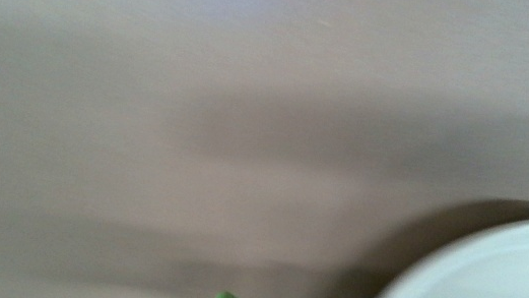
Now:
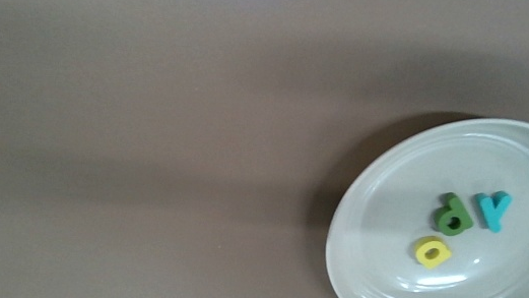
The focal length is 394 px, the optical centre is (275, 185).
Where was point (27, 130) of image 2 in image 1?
out of view
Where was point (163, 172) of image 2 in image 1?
[114, 257]
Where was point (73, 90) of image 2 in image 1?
out of view
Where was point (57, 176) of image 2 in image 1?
out of view
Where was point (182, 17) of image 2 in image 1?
[155, 43]
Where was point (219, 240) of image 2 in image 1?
out of view
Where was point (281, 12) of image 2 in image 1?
[300, 46]
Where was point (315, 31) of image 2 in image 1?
[346, 75]
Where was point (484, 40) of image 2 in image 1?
out of view
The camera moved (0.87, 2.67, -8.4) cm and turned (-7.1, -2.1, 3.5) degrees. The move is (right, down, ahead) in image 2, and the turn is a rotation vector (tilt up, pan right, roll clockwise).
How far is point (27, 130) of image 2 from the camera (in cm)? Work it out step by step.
Match in image 1: out of view, so can't triangulate
Estimated depth ≈ 28.0 cm
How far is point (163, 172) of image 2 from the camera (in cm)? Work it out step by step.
Match in image 1: (114, 257)
Lens distortion: small
Without the rotation = (114, 257) rotated by (7.1, 2.1, -3.5) degrees = (136, 216)
Parallax in y = 216 - 172 = 44 px
Pixels from centre = 216 - 185 = 31 px
Depth = (focal length × move down - pixels from centre × move ahead) / parallax = (394 × 2.67 - 31 × (-8.4)) / 44 = (1051.98 - (-260.4)) / 44 = 1312.38 / 44 = 29.8 cm
